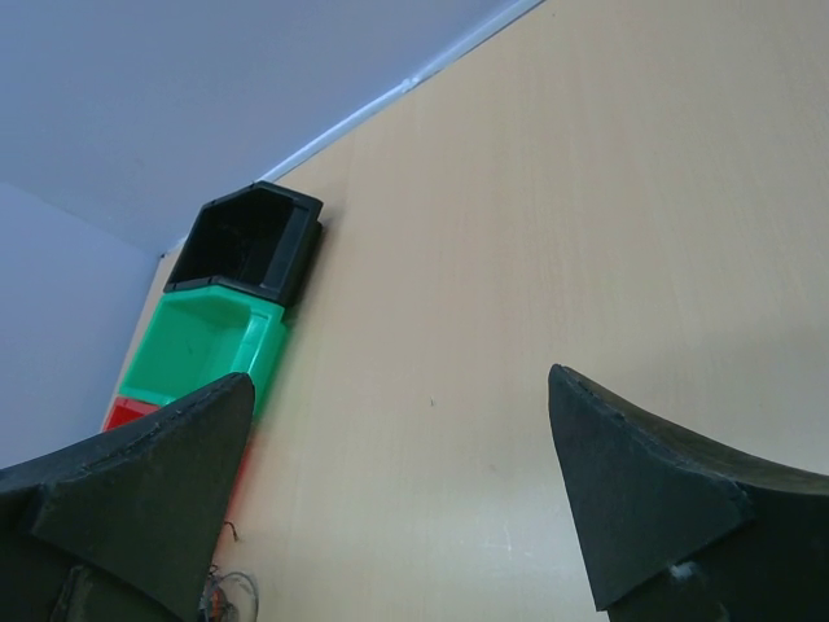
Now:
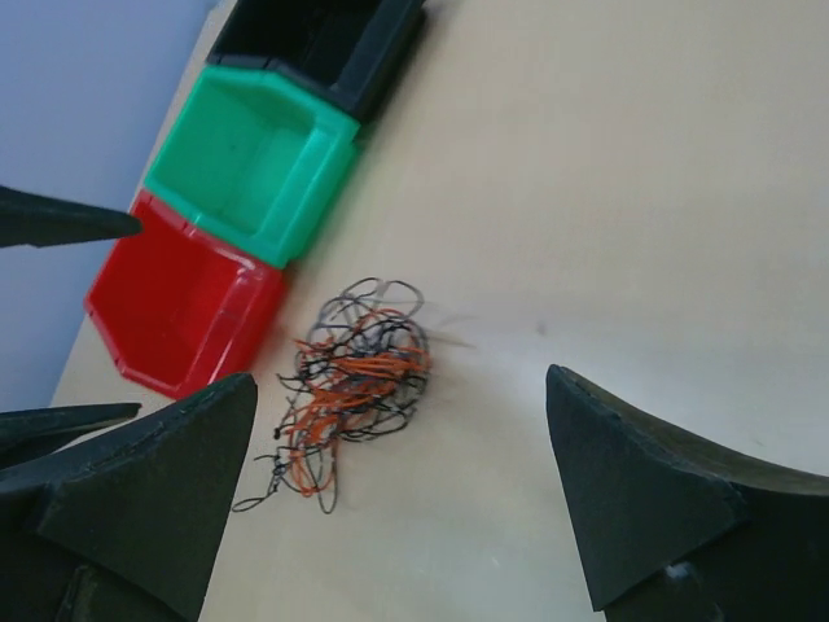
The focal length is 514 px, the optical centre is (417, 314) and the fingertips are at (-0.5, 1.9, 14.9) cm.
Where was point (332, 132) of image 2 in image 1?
[264, 316]
